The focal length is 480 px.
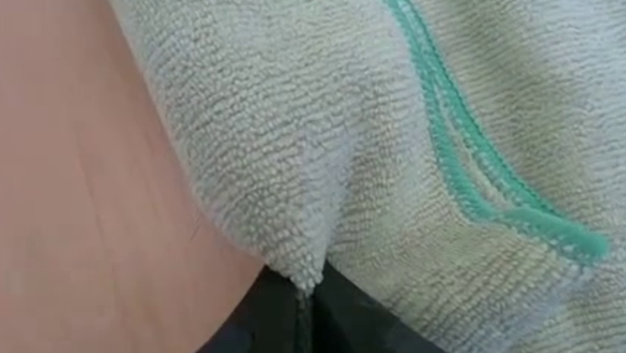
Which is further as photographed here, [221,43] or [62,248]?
[62,248]

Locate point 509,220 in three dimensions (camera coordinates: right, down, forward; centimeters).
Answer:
(4.7, 1.1, 12.0)

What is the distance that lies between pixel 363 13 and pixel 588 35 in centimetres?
6.2

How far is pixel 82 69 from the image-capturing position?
141mm

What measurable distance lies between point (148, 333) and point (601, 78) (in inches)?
5.51

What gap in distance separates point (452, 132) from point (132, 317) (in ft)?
0.33

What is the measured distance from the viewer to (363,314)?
2.98 inches

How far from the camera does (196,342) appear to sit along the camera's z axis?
0.13m

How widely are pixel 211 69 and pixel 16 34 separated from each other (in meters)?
0.08

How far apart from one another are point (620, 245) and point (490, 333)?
0.04 meters

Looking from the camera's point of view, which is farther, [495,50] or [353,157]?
[495,50]

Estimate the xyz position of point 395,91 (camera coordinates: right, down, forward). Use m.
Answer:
(0.019, -0.020, 0.118)

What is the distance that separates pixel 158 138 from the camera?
139mm

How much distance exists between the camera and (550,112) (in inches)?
5.14

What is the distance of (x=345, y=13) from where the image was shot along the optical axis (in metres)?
0.12

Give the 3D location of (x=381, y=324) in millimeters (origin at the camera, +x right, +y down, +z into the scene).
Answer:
(10, 23, 72)

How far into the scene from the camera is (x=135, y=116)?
139 millimetres

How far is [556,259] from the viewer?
0.370ft

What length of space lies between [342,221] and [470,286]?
32mm

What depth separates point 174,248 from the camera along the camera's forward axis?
0.433ft
